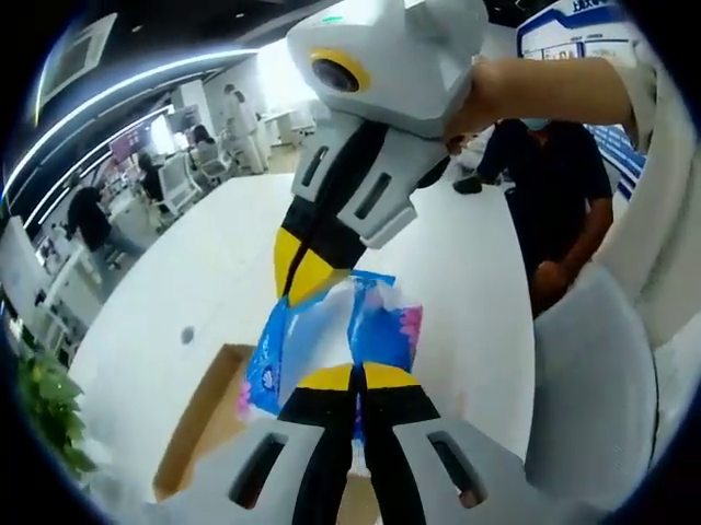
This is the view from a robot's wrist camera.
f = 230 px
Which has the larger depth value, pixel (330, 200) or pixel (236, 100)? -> pixel (236, 100)
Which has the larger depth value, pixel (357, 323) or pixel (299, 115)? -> pixel (299, 115)
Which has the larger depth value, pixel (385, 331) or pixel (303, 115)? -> pixel (303, 115)
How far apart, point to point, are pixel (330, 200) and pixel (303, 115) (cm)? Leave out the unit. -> 482.3
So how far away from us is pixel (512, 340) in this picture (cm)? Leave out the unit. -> 28.1
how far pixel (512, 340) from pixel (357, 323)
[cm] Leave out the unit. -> 28.9
